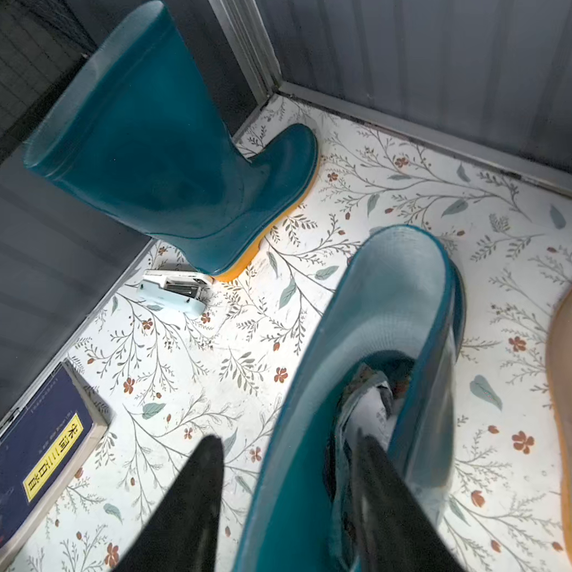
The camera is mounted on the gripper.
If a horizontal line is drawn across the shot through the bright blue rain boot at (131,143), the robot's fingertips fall below it.
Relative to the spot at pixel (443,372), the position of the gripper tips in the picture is lower.
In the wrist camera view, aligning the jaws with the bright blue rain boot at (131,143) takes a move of 138 mm left and 23 mm up.
